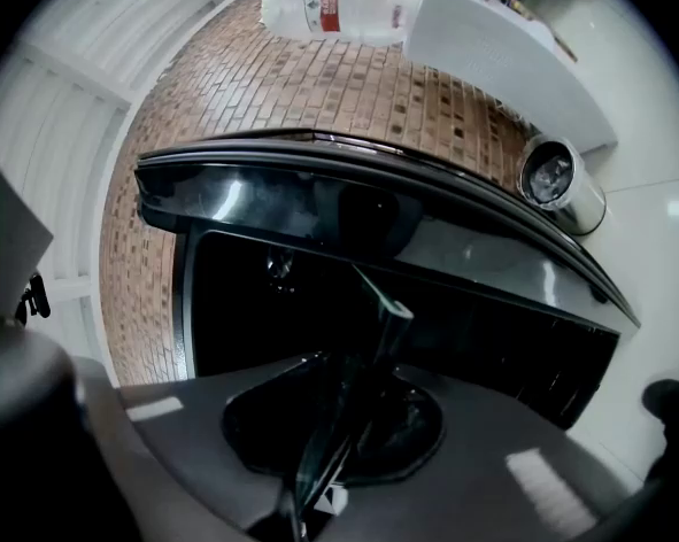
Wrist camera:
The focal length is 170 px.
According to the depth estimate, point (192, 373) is 14.6 cm from the camera.
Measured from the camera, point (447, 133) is 47.2 cm away.
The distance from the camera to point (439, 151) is 48.0 cm.
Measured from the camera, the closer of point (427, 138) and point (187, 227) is point (187, 227).
